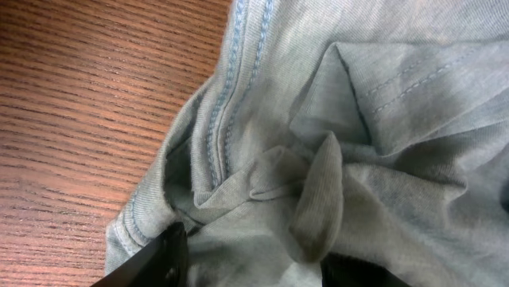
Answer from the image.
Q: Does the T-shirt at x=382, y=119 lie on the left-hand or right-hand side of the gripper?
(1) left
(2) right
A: 2
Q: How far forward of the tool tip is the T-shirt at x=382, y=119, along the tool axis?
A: 0.6 cm
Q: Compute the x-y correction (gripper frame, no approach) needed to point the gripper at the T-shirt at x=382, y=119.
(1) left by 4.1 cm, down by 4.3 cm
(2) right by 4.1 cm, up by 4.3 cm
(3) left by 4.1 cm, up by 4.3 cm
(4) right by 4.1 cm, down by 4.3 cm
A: 2
